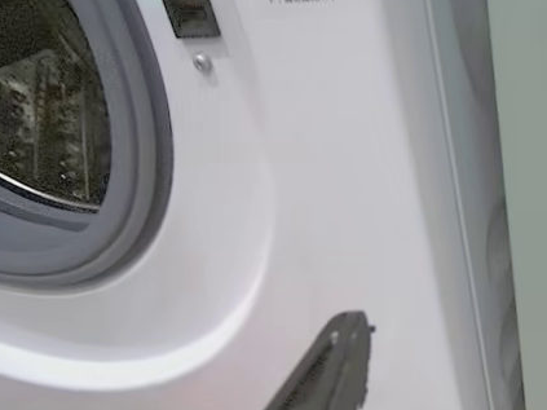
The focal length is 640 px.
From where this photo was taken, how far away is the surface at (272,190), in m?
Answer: 0.335m.
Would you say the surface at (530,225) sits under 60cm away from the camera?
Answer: Yep.
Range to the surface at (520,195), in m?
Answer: 0.273m.
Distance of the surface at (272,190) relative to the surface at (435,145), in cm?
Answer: 9.0cm.
